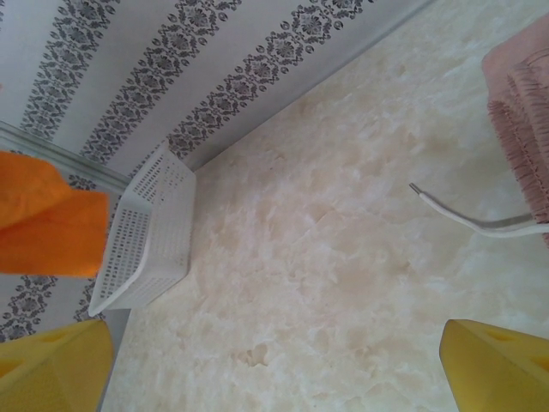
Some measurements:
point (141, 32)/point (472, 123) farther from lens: point (141, 32)
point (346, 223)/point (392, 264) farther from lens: point (346, 223)
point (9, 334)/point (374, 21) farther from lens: point (9, 334)
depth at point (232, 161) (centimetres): 70.8
